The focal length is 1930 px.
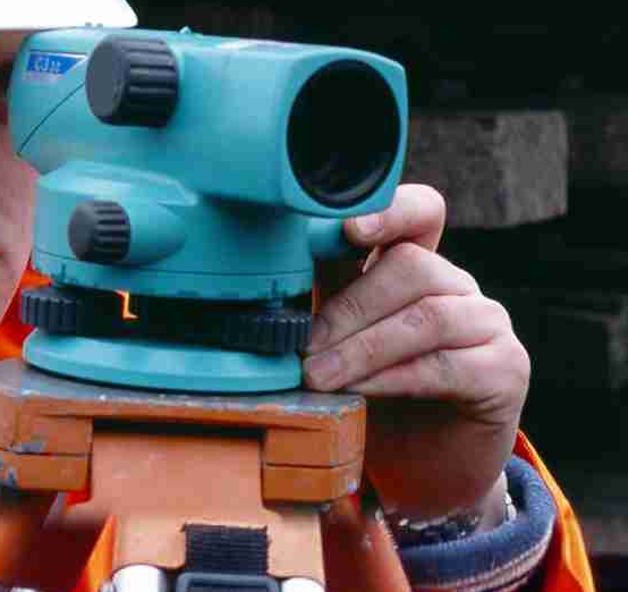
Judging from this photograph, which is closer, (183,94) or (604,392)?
(183,94)

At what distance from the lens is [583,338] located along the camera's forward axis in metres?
3.47

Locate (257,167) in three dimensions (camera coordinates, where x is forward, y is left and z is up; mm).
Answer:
(1231, 36, 82)

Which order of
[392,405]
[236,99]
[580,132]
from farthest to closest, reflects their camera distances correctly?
[580,132]
[392,405]
[236,99]

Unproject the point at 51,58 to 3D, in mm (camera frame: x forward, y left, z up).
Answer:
(1391, 190, 172)

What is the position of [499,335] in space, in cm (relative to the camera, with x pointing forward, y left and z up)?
(145, -14, -3)

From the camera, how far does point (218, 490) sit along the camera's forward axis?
4.09ft

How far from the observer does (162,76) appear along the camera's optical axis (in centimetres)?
125

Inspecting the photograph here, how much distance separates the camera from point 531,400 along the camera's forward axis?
12.6ft

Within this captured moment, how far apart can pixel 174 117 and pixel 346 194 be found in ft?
0.41

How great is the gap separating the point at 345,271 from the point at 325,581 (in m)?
0.23

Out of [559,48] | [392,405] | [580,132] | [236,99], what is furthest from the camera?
[559,48]

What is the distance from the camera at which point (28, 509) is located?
1337 millimetres

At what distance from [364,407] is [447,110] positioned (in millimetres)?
1604

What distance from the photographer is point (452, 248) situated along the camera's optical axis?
3.60m

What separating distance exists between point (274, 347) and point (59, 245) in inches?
6.4

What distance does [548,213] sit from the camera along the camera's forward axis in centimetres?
299

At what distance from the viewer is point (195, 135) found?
126 centimetres

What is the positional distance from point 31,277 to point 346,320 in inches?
22.7

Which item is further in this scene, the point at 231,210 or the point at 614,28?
the point at 614,28

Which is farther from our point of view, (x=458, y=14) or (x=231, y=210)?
(x=458, y=14)

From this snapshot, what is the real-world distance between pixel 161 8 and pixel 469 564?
177 centimetres

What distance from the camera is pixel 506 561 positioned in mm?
1596
